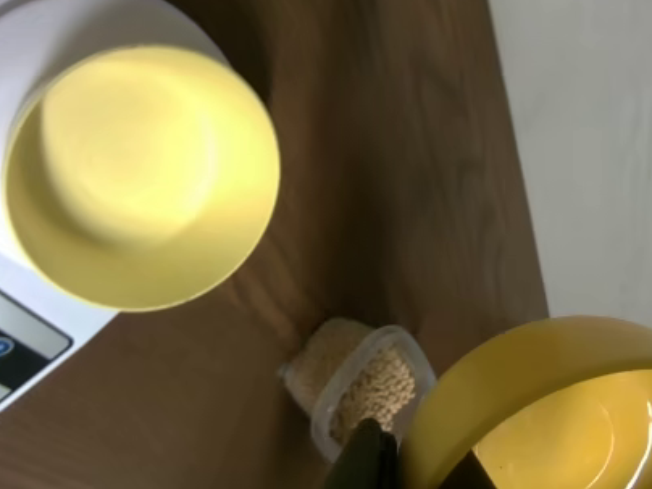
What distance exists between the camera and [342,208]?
44.5 cm

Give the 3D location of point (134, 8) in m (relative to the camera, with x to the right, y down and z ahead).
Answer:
(-0.086, -0.107, 0.258)

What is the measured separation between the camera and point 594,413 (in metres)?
0.102

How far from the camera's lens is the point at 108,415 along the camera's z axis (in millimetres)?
371

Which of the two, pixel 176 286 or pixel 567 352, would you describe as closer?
pixel 567 352

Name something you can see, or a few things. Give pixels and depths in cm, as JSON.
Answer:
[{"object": "beans", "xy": [370, 391], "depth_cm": 47.0}]

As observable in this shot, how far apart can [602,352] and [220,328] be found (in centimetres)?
35.6

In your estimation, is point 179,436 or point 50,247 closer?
point 50,247

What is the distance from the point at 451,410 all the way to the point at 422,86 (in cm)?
41.4

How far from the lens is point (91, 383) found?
1.164ft

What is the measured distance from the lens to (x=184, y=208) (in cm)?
30.0

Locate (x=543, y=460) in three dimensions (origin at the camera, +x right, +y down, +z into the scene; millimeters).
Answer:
(47, 47, 106)

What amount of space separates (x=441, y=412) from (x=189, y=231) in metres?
0.240

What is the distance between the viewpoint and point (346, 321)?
1.540ft

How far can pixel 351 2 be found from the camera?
37.4cm

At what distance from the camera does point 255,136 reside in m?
0.272

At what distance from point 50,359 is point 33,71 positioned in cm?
15.5

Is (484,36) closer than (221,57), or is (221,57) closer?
(221,57)
